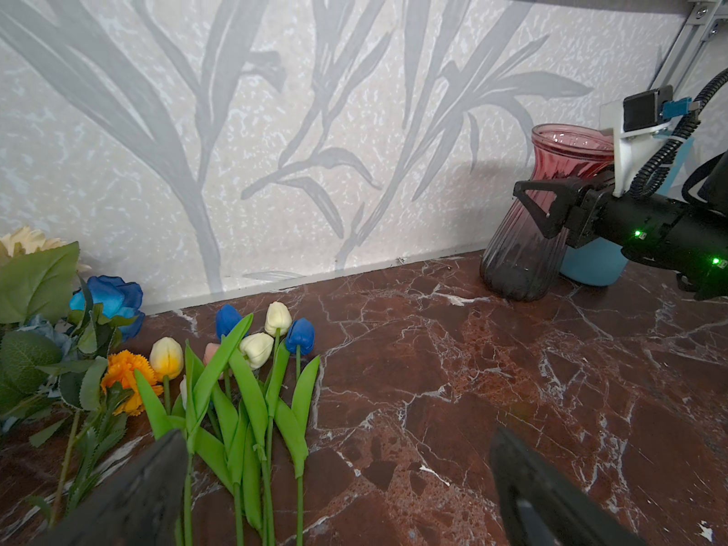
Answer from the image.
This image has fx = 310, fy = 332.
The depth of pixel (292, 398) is 33 cm.
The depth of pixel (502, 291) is 50 cm.
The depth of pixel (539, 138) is 42 cm.
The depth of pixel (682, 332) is 48 cm.
